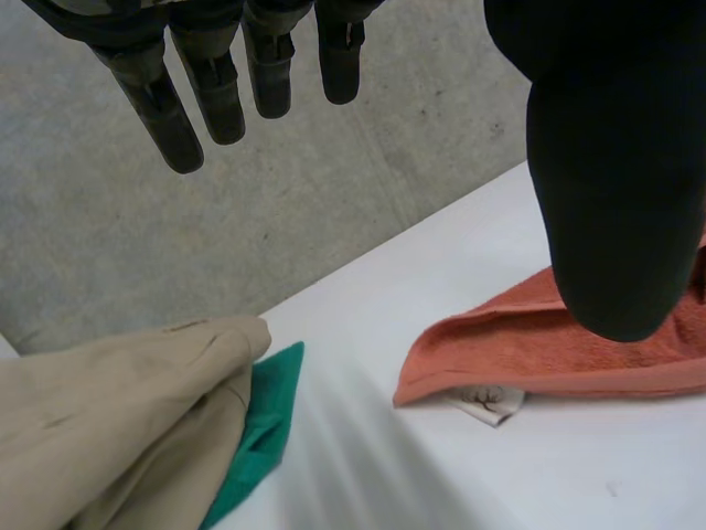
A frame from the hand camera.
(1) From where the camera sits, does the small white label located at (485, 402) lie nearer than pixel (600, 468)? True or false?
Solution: false
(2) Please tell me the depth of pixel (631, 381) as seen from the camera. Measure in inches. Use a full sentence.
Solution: The estimated depth of pixel (631, 381) from the camera is 8.7 inches.
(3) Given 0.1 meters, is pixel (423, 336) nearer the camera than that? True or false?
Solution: false
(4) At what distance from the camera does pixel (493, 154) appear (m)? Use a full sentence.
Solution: The z-distance from the camera to pixel (493, 154) is 0.730 meters.
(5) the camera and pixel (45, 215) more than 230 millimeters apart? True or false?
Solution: true
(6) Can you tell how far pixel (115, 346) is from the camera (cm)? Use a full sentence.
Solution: The camera sees pixel (115, 346) at a depth of 33.8 centimeters.
